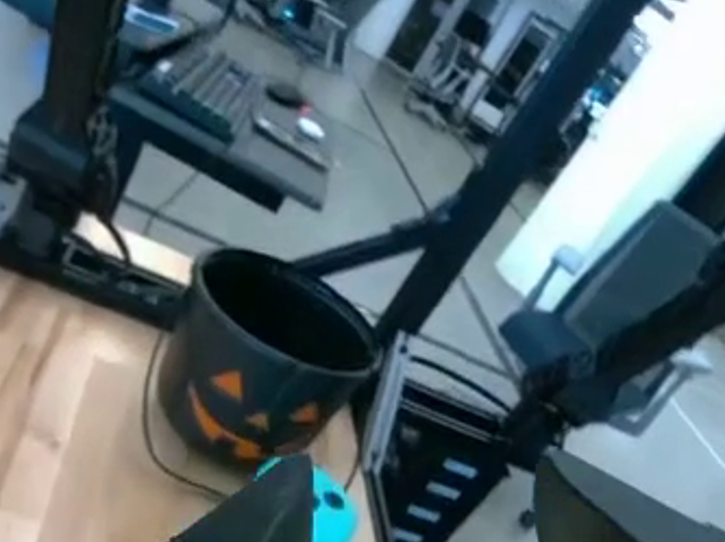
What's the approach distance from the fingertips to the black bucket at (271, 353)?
I'd say 0.391 m.
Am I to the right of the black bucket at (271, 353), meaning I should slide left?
Yes
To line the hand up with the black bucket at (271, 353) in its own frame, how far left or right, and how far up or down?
Shift 0.082 m left and 0.119 m down.
